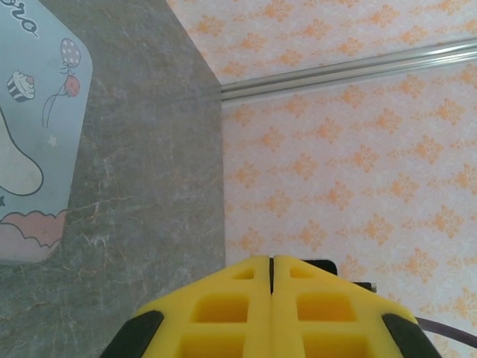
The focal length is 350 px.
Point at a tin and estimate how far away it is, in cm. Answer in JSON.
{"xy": [31, 109], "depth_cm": 16.8}
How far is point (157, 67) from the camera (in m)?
0.476
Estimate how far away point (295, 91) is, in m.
0.788
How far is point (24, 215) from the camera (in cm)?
15.6
